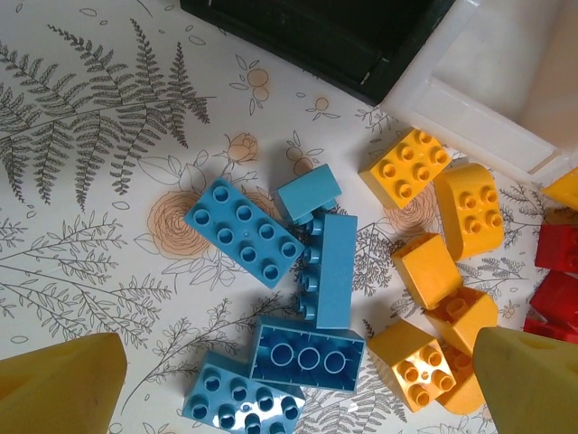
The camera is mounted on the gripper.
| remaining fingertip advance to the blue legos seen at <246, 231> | 10.4 cm |
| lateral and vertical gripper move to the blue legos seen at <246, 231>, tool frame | 2.8 cm left; 2.1 cm down |
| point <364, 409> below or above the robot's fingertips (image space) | below |
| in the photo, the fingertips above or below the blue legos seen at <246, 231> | below |
